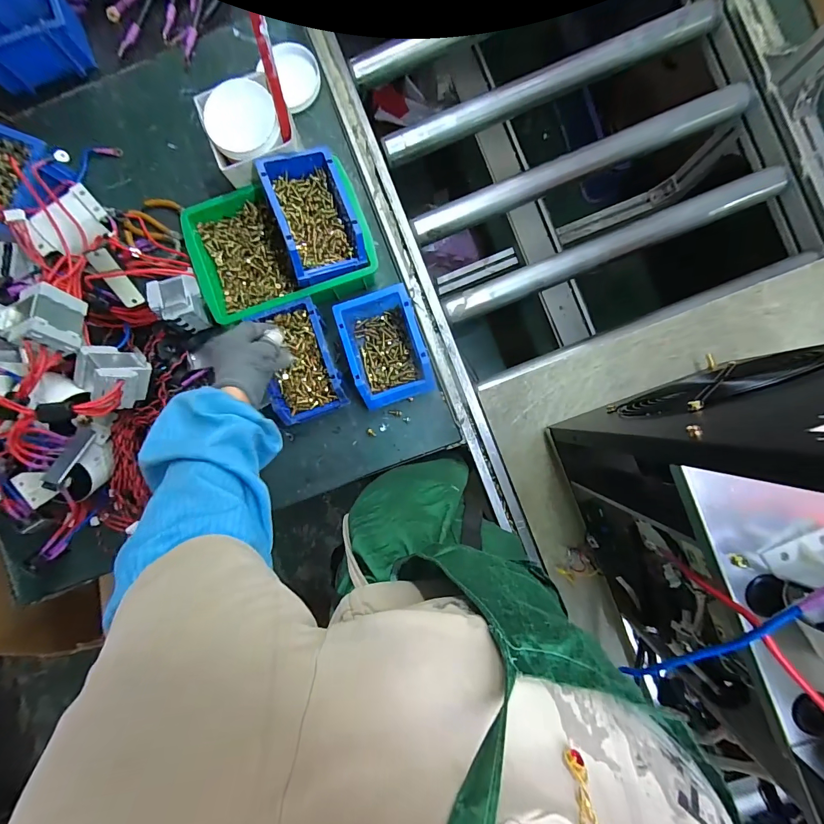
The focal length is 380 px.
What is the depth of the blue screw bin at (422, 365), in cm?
57.5
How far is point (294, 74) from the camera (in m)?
0.591
